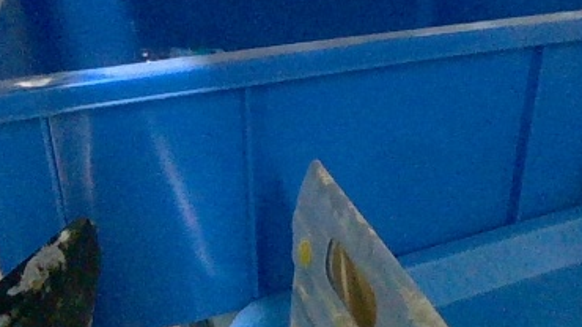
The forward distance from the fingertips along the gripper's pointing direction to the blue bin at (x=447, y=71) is 9.8 in.
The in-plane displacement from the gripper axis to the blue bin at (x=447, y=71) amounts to 2.8 in right and 4.3 in down.
